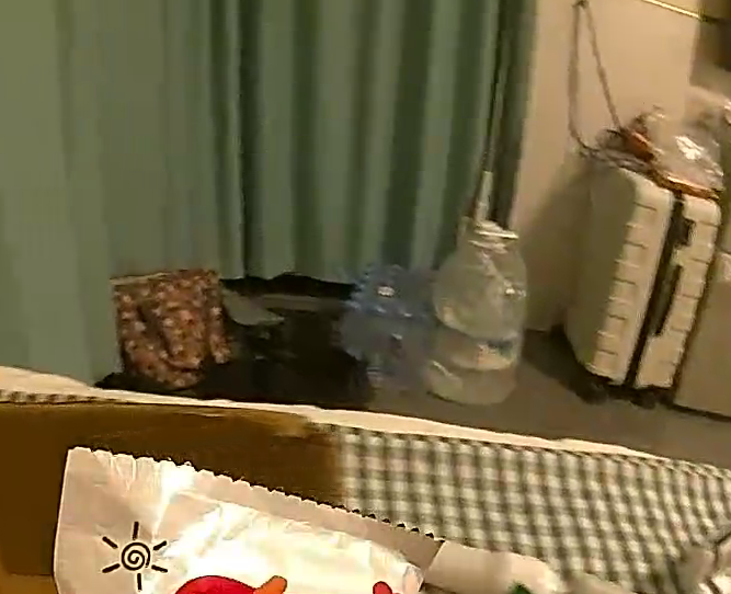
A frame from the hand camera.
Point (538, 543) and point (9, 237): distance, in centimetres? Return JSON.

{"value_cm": 78.4}

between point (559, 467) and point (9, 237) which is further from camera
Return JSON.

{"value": "point (9, 237)"}

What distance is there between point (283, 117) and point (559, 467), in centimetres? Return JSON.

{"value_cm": 158.9}

